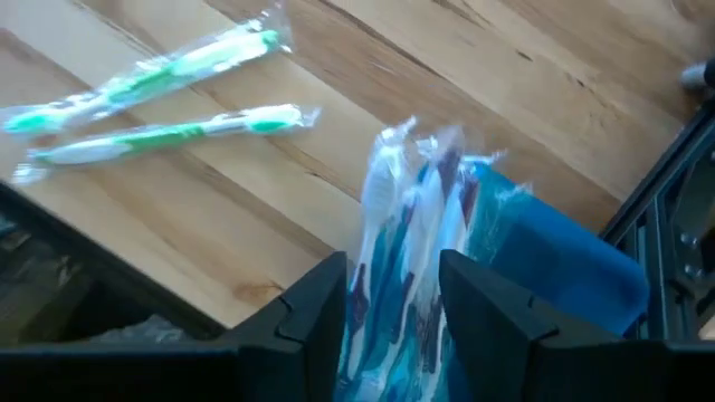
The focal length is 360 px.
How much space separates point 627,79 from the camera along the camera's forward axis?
22.1cm

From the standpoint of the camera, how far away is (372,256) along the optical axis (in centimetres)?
16.1

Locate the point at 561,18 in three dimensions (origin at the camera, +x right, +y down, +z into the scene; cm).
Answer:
(11.9, -11.1, 21.8)

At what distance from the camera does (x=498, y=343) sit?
0.070m

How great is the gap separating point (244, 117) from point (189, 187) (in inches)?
2.54

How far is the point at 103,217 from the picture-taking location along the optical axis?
25.5cm

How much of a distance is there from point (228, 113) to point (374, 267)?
0.146 m

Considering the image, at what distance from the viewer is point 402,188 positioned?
0.151m

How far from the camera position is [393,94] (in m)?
0.231

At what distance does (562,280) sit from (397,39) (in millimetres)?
166

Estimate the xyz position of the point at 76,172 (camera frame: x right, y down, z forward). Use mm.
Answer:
(-203, -20, 252)

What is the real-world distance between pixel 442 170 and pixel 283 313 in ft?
0.347

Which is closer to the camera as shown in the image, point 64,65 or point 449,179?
point 449,179

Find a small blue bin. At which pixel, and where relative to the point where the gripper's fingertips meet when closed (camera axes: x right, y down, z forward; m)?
(559, 268), offset (0.081, 0.013, 0.062)

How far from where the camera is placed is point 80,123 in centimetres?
24.4

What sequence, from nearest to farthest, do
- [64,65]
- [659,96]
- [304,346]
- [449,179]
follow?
[304,346] < [449,179] < [659,96] < [64,65]

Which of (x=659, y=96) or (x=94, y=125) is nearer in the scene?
(x=659, y=96)

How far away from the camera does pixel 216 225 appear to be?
251 millimetres
